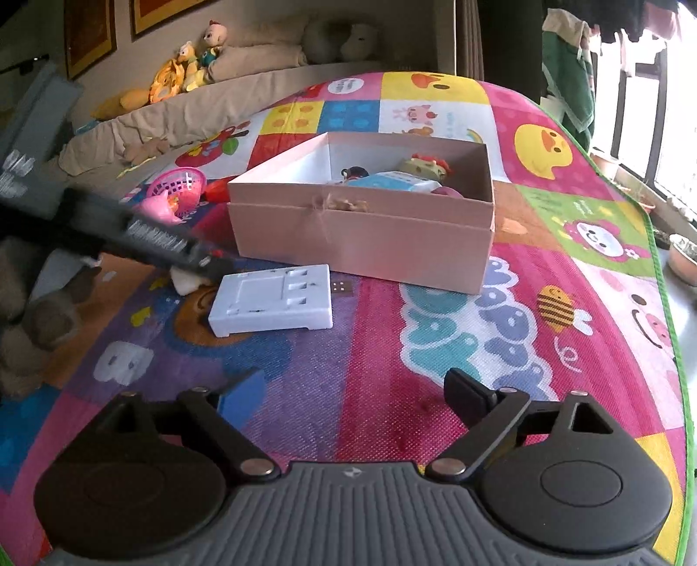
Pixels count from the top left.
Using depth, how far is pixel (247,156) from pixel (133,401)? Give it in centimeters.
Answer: About 47.7 cm.
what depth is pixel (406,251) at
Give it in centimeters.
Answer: Approximately 20.9 cm.
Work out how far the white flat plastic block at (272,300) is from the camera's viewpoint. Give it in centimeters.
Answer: Estimated at 19.0 cm.
